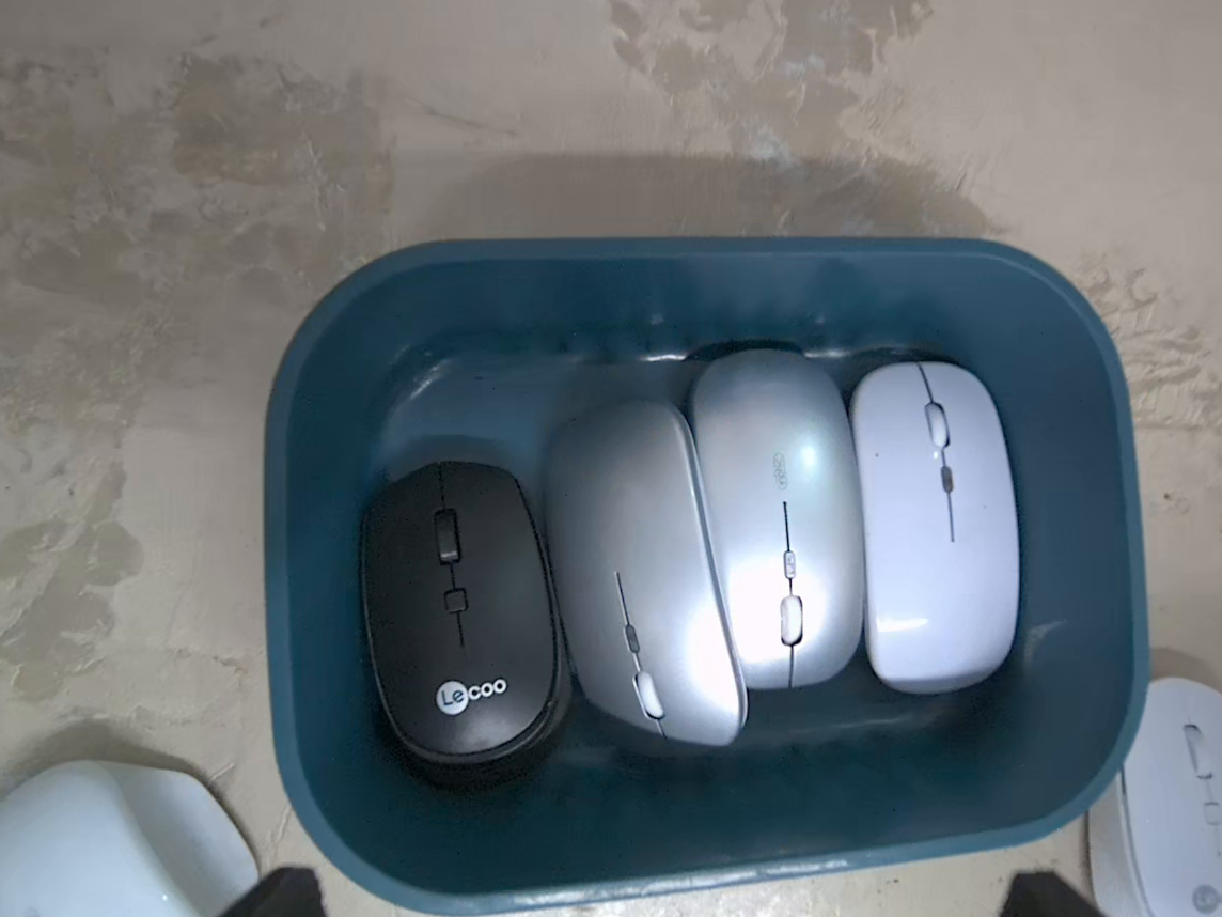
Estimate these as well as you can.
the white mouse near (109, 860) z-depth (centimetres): 20.2
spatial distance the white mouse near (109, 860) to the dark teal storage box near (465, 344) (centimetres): 17.3
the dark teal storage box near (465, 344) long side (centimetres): 24.1
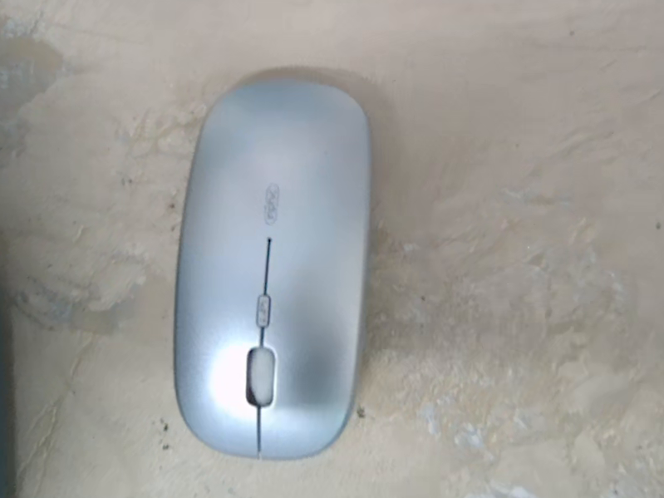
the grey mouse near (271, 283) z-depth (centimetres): 16.3
